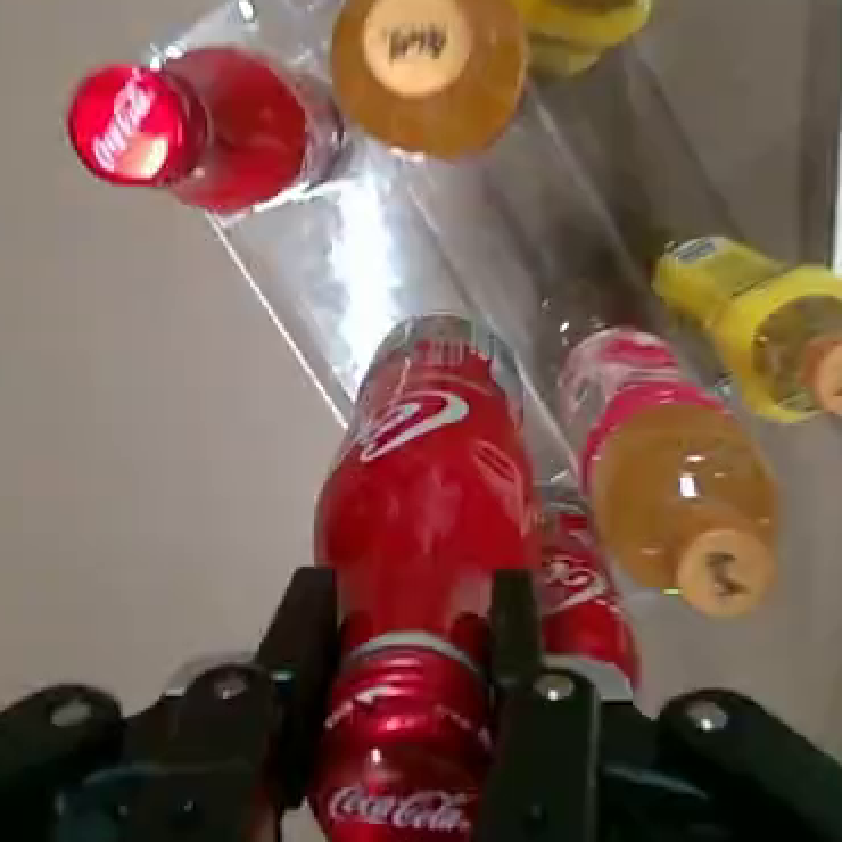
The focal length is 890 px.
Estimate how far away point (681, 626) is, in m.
0.59
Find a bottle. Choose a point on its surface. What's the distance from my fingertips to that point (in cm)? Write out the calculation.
Where the fingertips would meet: pixel (416, 613), depth ≈ 15.6 cm
Bottle: pixel (802, 358), depth ≈ 34.2 cm
Ahead = object depth - fingertip depth = 34.2 - 15.6 = 18.6 cm
Right of the fingertips ≈ 13.9 cm
Down from the fingertips ≈ -3.8 cm
Distance = sqrt(ahead^2 + right^2 + down^2) = sqrt(18.6^2 + 13.9^2 + (-3.8)^2) = 23.5 cm
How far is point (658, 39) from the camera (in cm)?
51.7
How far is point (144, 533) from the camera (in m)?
0.58
